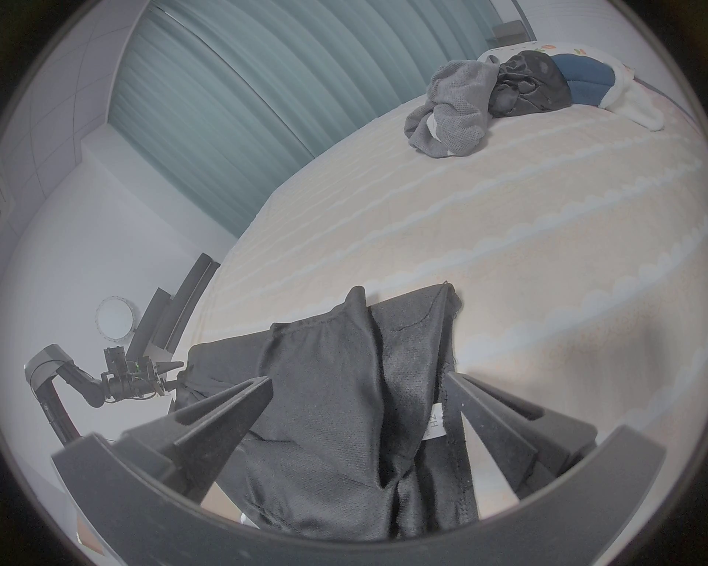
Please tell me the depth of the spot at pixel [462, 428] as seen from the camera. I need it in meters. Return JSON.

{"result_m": 0.085}

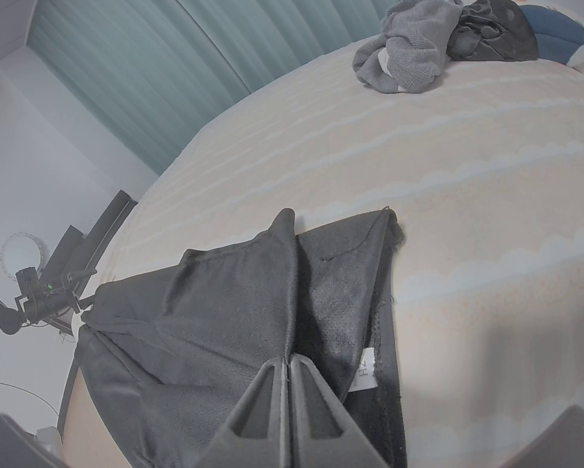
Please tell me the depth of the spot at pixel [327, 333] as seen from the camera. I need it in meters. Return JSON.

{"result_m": 0.097}

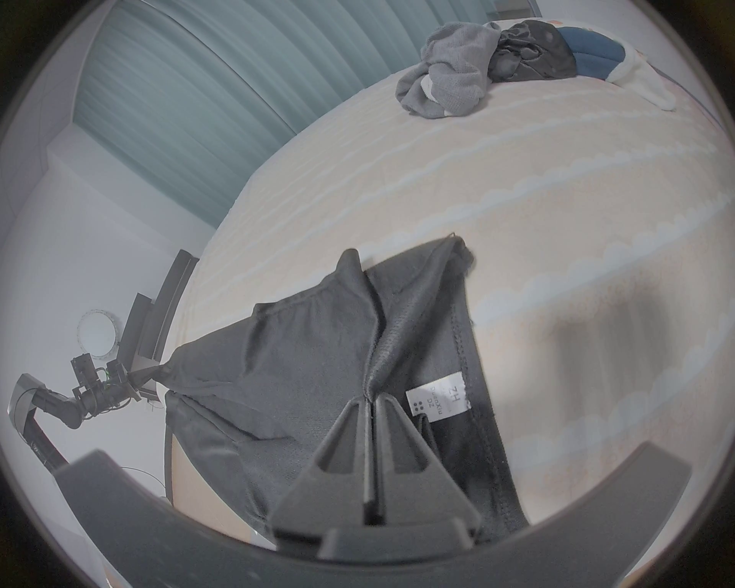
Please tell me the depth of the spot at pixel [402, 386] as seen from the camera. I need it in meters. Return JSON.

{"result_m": 0.101}

